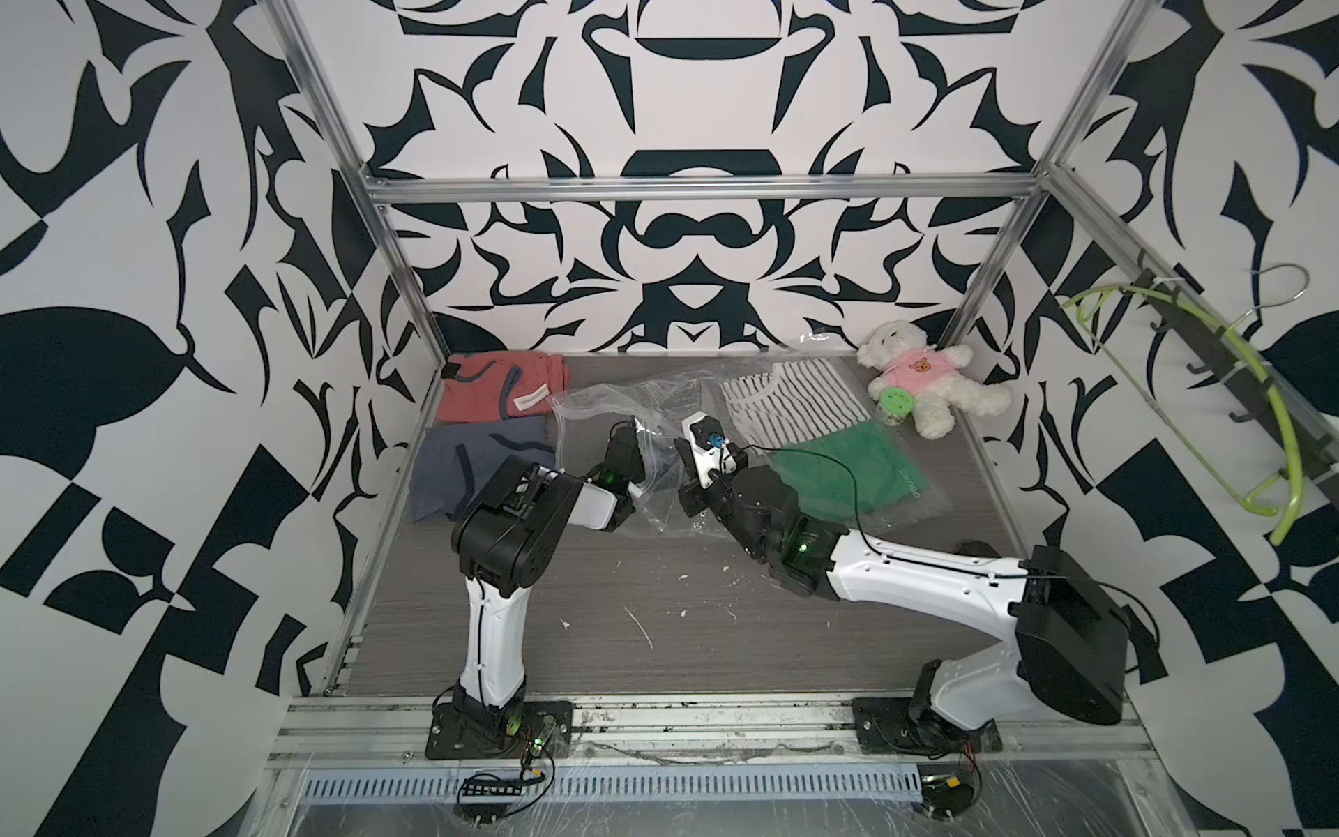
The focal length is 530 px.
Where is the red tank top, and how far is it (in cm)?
(476, 387), 112.8 cm
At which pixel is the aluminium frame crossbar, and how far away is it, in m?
(1015, 183), 0.937 m
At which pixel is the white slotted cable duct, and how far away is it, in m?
(826, 781), 0.719 m
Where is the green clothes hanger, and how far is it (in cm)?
(1253, 499), 56.6 cm
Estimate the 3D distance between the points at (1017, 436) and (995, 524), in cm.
18.1
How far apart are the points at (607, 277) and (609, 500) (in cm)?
54.5
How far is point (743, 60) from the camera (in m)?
0.791
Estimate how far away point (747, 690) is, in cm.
80.1
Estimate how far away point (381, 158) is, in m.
0.905
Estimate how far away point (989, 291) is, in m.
1.098
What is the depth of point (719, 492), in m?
0.664
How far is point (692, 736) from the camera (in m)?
0.755
